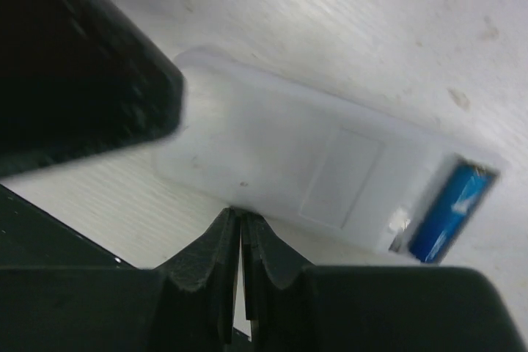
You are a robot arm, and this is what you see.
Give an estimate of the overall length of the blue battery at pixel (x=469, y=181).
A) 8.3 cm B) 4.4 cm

B)

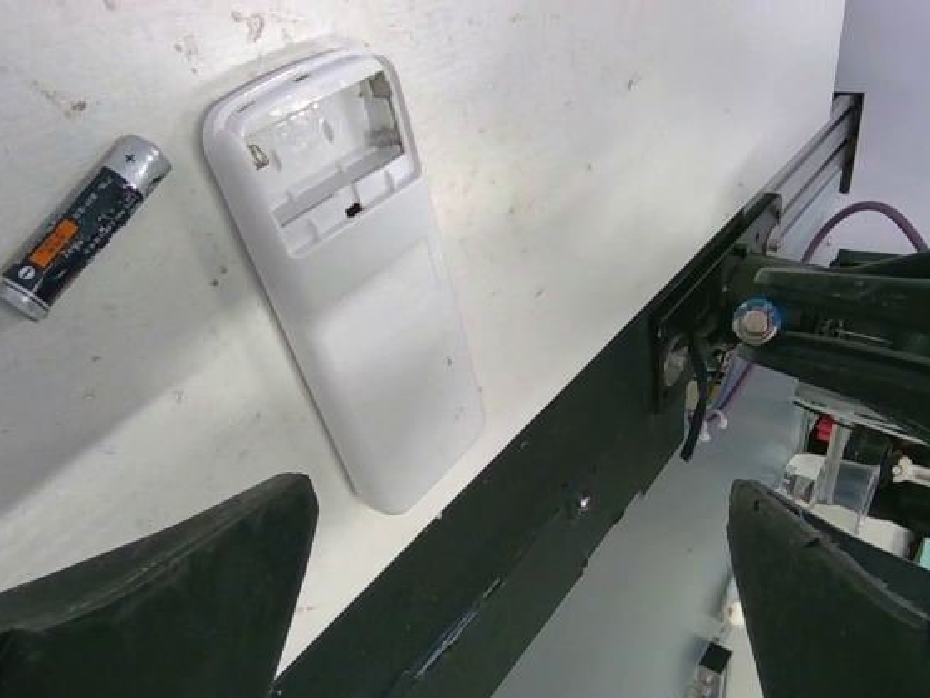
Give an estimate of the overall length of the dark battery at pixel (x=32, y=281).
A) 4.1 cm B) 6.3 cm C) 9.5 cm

A)

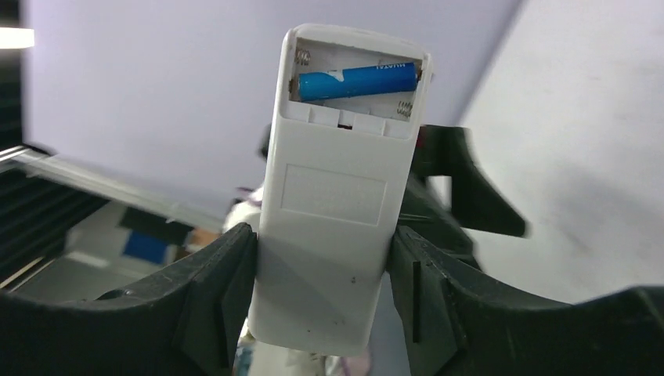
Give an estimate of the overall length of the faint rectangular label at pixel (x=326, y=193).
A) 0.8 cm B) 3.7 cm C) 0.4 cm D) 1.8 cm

B)

